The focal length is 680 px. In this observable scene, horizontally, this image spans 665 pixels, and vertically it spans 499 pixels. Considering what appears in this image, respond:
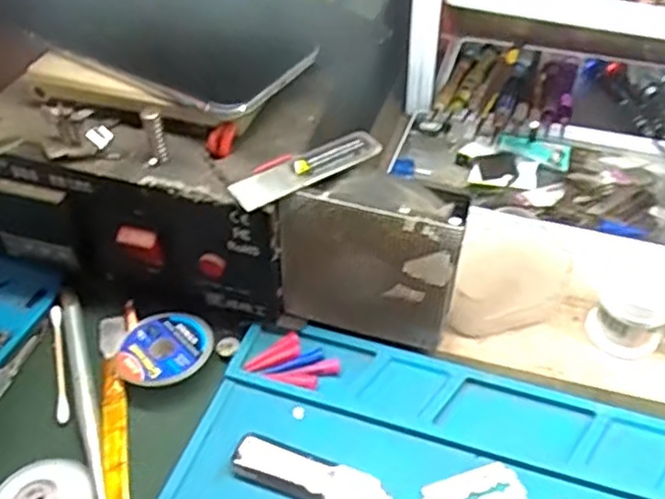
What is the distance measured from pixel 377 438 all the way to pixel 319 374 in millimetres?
42

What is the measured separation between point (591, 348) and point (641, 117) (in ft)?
0.61

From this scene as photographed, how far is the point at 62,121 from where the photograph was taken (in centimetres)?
29.2

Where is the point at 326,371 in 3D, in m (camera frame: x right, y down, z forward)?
(-0.003, 0.058, 0.323)

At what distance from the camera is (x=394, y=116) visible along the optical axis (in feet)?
1.53

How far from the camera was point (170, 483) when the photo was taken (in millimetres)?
285

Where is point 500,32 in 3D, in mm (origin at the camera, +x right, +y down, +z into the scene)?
(131, -169, 528)

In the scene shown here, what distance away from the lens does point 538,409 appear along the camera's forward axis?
1.005 feet

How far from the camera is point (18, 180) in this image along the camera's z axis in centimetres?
31.3

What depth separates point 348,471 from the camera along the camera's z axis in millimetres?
288

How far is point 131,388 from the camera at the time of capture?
0.31 m

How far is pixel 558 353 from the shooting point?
13.33 inches

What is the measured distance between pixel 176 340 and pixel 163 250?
4.6 centimetres

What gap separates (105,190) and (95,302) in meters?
0.07

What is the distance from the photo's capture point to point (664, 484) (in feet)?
0.92

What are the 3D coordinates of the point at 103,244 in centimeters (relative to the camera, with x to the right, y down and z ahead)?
(-11.0, -0.2, 32.8)

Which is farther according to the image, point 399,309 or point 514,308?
point 514,308

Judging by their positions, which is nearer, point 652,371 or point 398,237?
point 398,237

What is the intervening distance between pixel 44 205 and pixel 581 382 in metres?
0.27

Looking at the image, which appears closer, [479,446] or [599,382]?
[479,446]

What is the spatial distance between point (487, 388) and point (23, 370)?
0.22 metres
